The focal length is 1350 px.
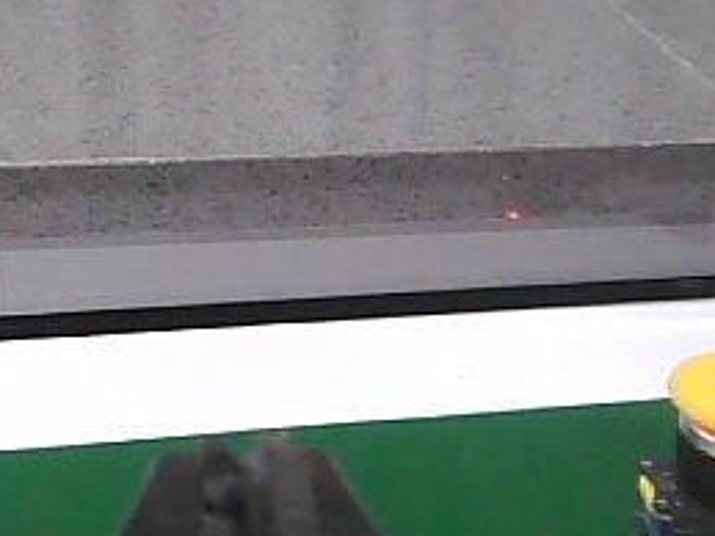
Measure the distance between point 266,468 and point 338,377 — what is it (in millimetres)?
528

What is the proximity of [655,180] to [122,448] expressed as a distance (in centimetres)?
32.3

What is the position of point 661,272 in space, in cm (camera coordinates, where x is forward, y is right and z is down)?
(72.2, 15.7, 0.2)

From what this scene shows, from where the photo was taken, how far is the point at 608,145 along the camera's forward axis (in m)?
0.656

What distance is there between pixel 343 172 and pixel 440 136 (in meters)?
0.053

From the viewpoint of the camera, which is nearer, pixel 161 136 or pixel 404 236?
pixel 161 136

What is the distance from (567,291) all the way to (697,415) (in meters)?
0.319

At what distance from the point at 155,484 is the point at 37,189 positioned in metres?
0.511

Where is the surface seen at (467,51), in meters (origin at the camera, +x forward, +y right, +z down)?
(0.753, 0.061, -0.120)

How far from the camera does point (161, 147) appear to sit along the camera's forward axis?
617 millimetres

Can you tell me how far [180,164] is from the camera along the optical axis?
23.96 inches

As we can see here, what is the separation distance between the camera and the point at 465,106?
68.6 cm

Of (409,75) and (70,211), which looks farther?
(409,75)

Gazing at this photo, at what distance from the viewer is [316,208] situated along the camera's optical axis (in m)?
0.637

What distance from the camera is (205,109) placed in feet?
2.162

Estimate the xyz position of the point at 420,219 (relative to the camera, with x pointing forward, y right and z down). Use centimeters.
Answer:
(65.2, 3.0, -2.3)

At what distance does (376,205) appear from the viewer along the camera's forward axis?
64.3cm

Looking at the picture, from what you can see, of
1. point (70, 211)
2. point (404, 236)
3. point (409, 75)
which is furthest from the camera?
point (409, 75)

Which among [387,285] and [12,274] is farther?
[387,285]

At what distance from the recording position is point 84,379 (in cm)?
61.5

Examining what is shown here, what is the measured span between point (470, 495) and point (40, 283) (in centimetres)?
26.9

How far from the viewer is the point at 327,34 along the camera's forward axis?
0.765 meters

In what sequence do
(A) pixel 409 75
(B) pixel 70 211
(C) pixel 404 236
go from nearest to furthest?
(B) pixel 70 211 < (C) pixel 404 236 < (A) pixel 409 75
